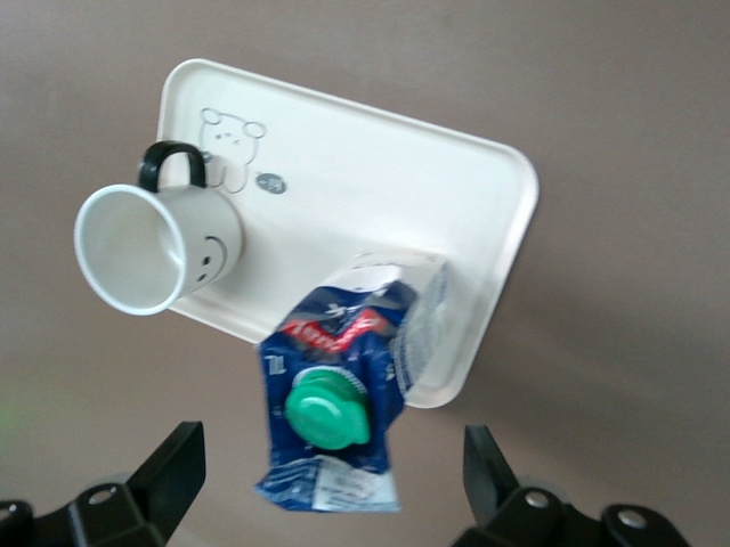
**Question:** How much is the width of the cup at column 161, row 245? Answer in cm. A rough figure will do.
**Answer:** 12 cm, roughly.

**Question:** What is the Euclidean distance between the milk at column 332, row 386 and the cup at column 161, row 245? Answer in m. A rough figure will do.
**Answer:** My estimate is 0.27 m.

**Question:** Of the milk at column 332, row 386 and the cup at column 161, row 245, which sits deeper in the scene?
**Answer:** The cup is more distant.

